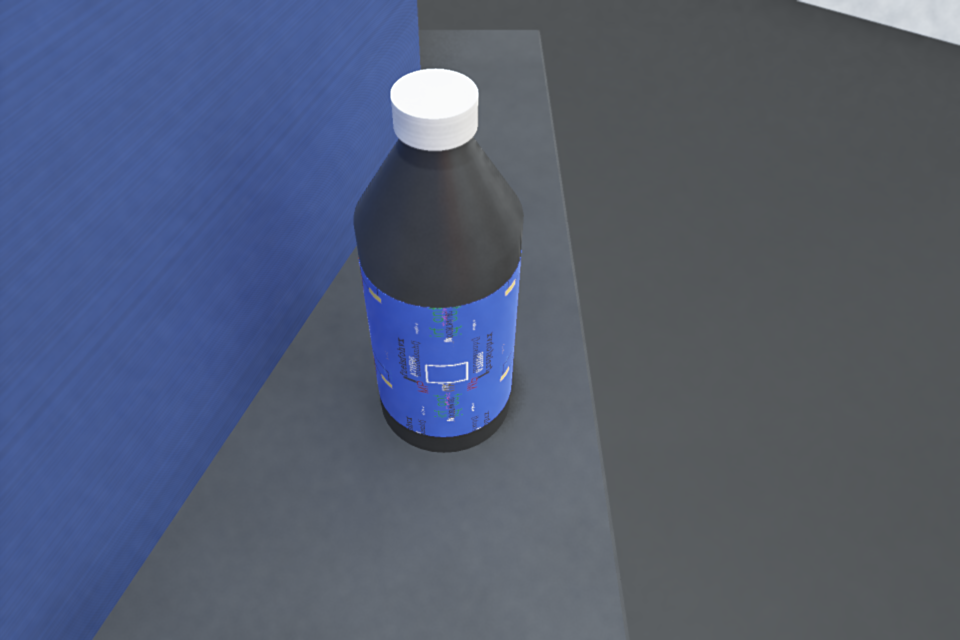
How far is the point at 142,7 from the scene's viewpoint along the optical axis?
24.9 centimetres

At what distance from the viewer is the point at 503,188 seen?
0.955 feet

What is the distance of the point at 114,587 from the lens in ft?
1.06

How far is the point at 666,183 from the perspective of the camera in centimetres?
177.5

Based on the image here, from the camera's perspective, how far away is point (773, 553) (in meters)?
1.19

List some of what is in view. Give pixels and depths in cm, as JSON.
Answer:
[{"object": "bottle", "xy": [440, 269], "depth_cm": 28.0}]

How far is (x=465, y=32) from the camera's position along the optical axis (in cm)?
64.3

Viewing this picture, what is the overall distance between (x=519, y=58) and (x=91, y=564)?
0.48 meters

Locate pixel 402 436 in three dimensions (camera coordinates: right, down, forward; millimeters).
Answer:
(-39, 58, 379)

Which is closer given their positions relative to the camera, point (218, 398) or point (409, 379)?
point (409, 379)

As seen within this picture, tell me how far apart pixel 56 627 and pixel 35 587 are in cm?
2.8

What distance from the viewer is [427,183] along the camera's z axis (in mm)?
270

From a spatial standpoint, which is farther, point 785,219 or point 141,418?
point 785,219

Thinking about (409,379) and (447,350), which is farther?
(409,379)

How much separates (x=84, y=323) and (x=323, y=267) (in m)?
0.18

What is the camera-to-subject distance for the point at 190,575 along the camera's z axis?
0.34 m

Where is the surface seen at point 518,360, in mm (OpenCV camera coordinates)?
(21, 22, 416)

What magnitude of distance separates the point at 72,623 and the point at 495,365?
20.0cm
